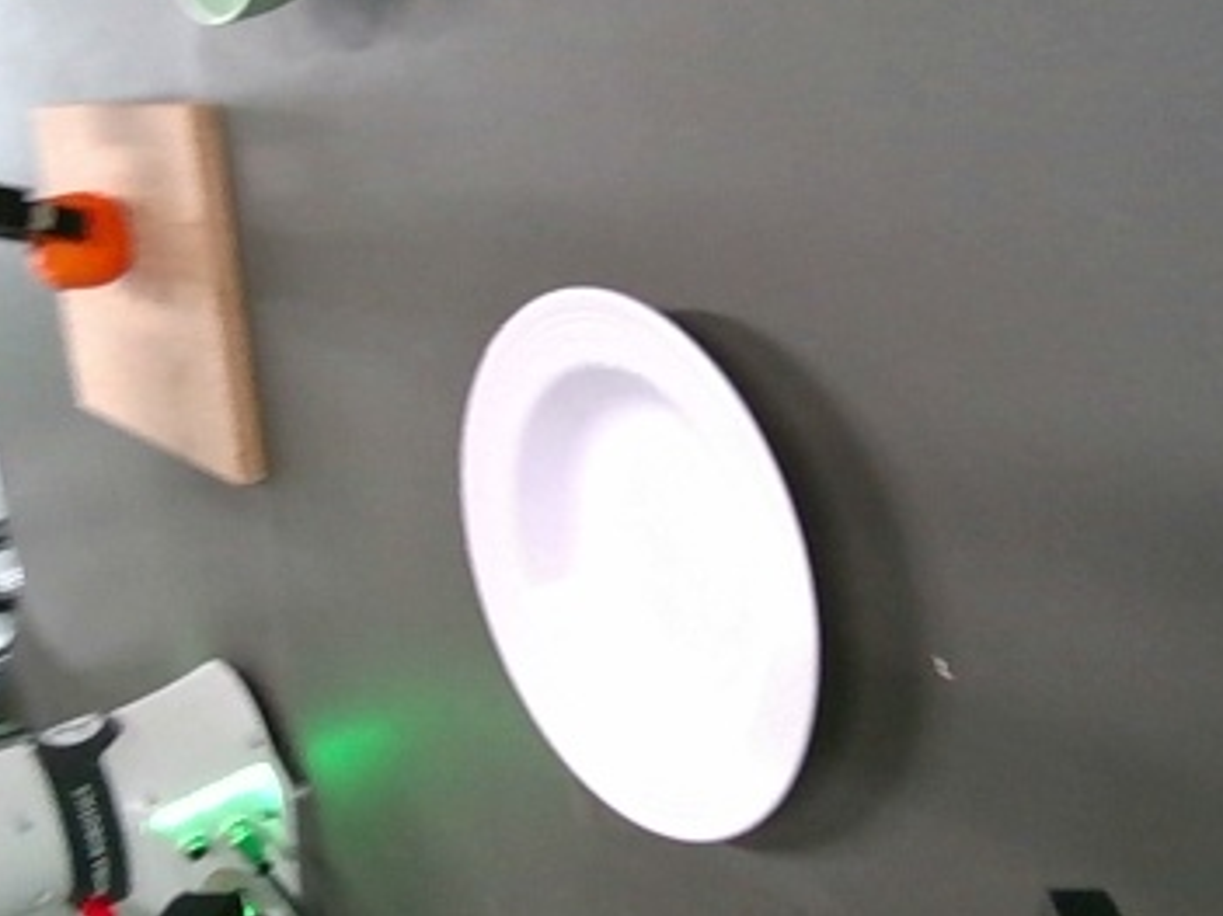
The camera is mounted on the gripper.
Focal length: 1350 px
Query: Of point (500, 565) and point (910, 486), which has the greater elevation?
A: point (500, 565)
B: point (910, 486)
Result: A
